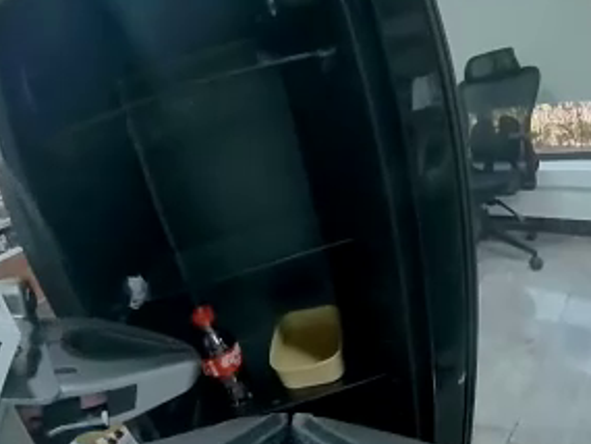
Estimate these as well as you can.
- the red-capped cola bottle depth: 0.410 metres
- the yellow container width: 0.115 metres
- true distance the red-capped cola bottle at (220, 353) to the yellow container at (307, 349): 0.160 metres
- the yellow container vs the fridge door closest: the fridge door
